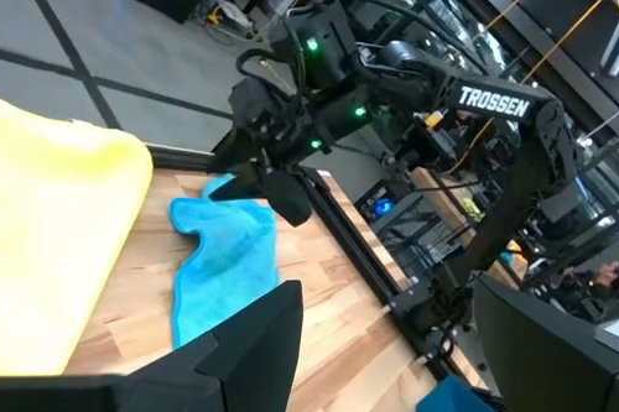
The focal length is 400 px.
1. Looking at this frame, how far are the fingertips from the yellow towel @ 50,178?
Around 39.5 cm.
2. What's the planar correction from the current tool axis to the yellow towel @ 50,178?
Left by 29.0 cm, down by 2.9 cm.
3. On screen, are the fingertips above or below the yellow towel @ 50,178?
Below.
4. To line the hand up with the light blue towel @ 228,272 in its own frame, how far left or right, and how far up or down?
Left by 15.2 cm, down by 15.5 cm.
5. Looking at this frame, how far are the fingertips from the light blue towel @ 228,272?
Around 39.0 cm.
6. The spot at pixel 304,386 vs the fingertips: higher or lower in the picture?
Lower.
